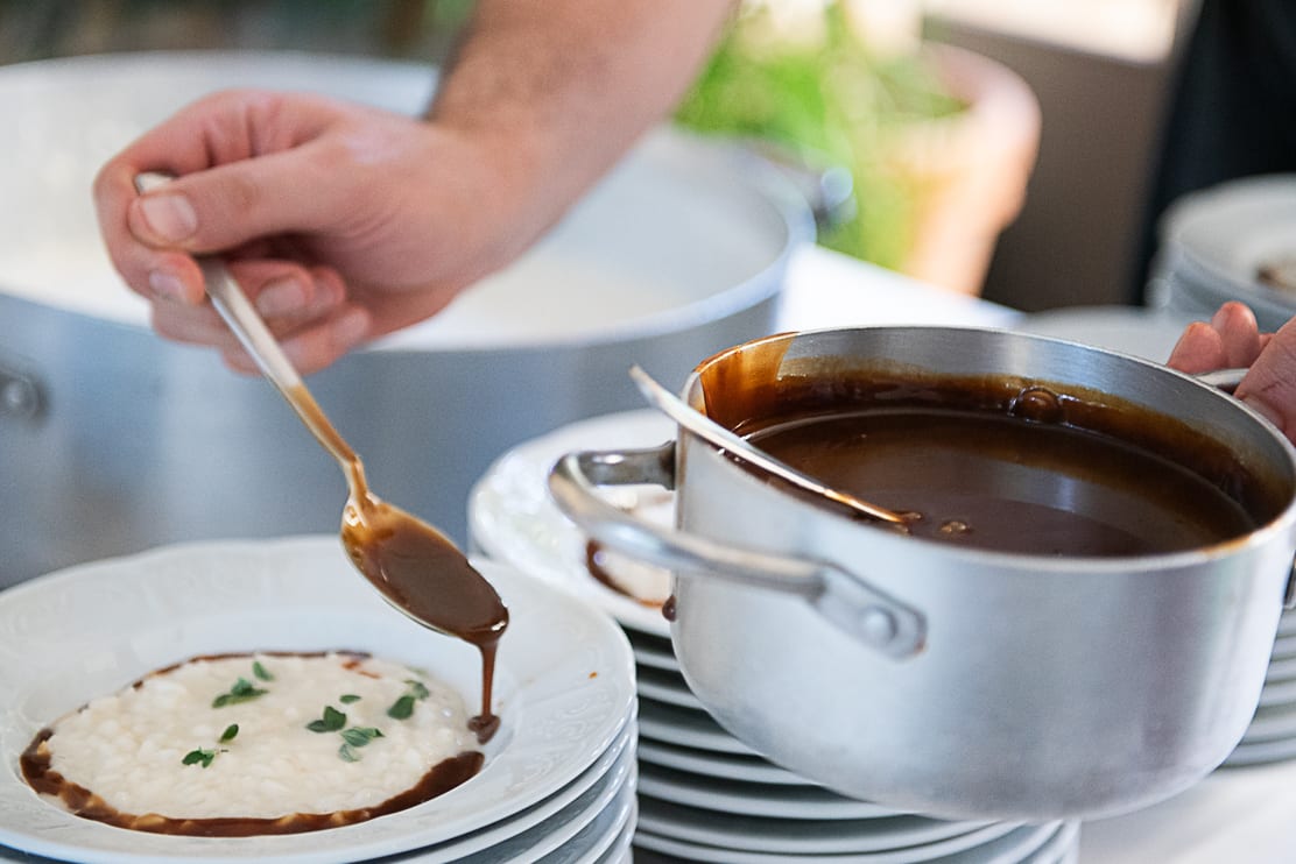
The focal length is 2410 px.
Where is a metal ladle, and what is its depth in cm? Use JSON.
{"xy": [749, 451], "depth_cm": 67.0}
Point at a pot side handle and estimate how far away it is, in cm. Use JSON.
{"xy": [724, 559], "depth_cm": 62.6}
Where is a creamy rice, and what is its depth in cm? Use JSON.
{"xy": [265, 738], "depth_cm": 80.0}
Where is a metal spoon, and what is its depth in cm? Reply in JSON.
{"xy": [378, 522], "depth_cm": 88.1}
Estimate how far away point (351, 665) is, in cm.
85.5
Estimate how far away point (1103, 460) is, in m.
0.740
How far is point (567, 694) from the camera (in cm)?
79.9
